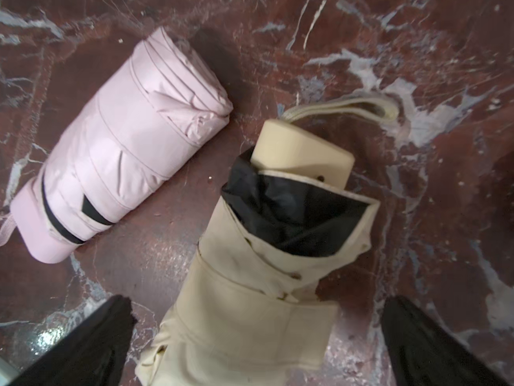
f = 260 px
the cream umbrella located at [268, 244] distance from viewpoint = 102 mm
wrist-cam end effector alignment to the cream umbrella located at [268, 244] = right by 4 mm / up by 13 mm
